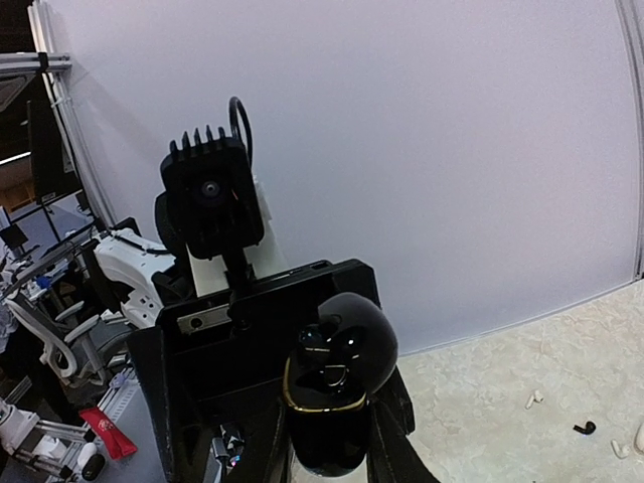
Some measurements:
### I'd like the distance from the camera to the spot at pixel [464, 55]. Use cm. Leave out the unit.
42.2

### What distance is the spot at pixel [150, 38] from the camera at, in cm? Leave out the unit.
45.2

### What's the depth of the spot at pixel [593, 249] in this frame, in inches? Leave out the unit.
20.1

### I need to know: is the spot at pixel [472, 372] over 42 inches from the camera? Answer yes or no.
no

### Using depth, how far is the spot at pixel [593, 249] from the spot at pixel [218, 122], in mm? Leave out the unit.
704

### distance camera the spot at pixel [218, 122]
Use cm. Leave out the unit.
50.1

